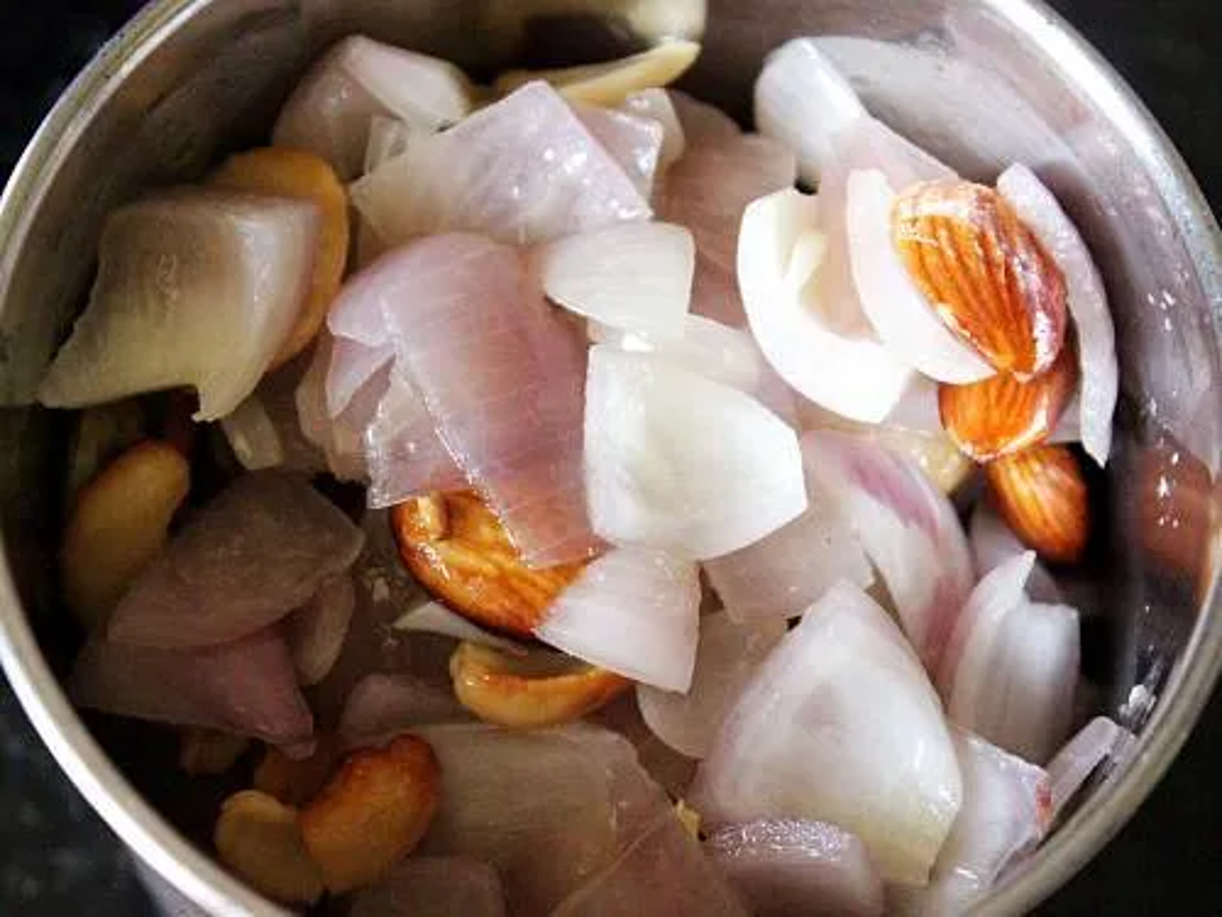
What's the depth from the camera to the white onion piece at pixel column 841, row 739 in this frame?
27.8 cm.
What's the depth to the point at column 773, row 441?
28.5 cm.
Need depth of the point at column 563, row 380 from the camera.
29.0 cm.
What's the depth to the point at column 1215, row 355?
28.2 cm.
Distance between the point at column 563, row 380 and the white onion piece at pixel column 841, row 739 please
4.7 cm.
